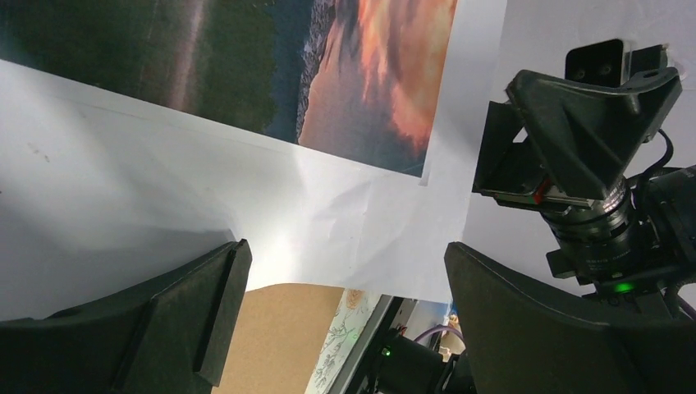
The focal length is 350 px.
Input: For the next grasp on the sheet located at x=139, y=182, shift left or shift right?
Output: left
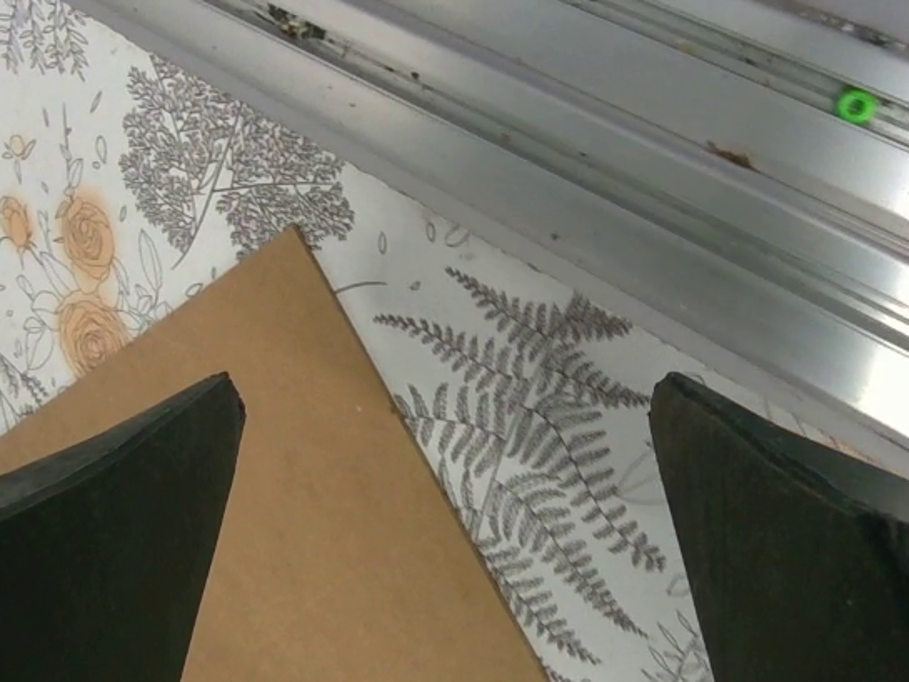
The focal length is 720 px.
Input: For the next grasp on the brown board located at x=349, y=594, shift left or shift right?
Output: left
